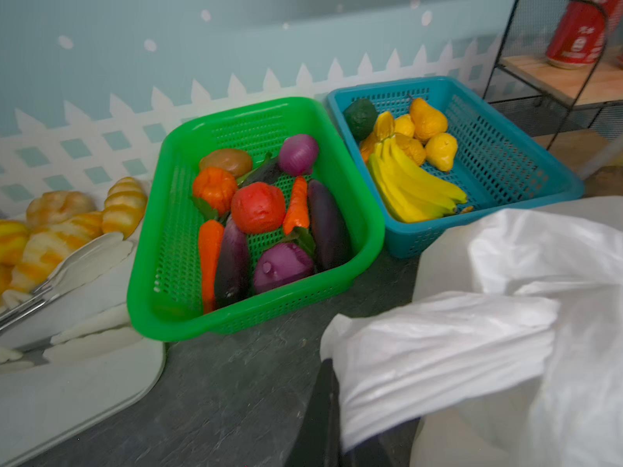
Hey, which is nearer the camera, pixel (153, 219) or pixel (133, 149)?

pixel (153, 219)

Which sits further from the lens, pixel (530, 356) or pixel (119, 129)?

pixel (119, 129)

In this picture, how far from the camera is pixel (323, 31), in metres?

about 0.431 meters

depth of pixel (398, 171)
[metres]

about 0.430 meters

Could you work out the distance between pixel (323, 31) and pixel (153, 219), in metres?

about 0.379 meters

Estimate the true distance between pixel (606, 312) and pixel (398, 171). [metres]

about 0.386 meters

Report the point-to-point distance between pixel (119, 129) and pixel (133, 149). [metres]

about 0.036 meters

